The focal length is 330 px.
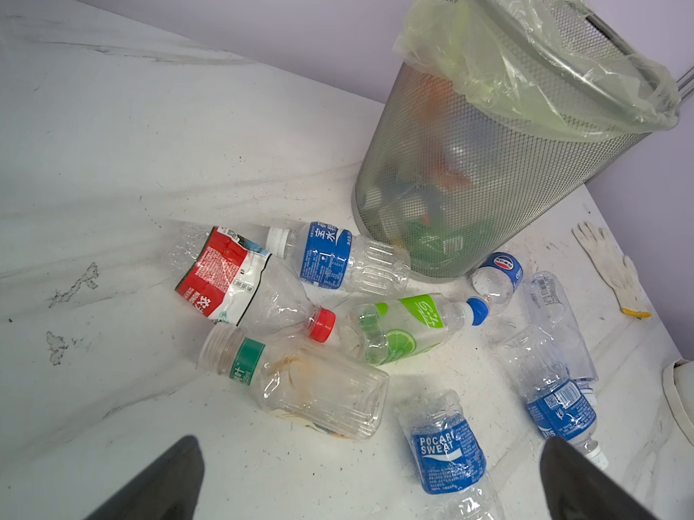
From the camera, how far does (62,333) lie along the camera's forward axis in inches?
11.69

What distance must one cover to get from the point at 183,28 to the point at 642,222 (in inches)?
39.33

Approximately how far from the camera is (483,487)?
28.5 centimetres

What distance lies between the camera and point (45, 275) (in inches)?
12.39

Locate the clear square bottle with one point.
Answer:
(319, 390)

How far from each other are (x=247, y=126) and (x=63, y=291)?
291mm

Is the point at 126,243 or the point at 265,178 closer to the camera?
the point at 126,243

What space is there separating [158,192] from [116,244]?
7.3 centimetres

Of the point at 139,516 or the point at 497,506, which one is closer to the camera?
the point at 139,516

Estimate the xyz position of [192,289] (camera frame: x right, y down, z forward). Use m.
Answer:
(-0.136, 0.025, 0.314)

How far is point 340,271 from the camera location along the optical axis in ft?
1.193

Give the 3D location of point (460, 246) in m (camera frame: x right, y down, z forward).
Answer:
(0.135, -0.015, 0.386)

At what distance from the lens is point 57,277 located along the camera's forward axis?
31.7cm

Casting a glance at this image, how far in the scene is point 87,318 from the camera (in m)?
0.308

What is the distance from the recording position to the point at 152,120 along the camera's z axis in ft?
1.450

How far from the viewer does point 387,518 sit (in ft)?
0.978

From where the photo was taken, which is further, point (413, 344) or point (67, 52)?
point (67, 52)

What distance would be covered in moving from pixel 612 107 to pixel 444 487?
305mm
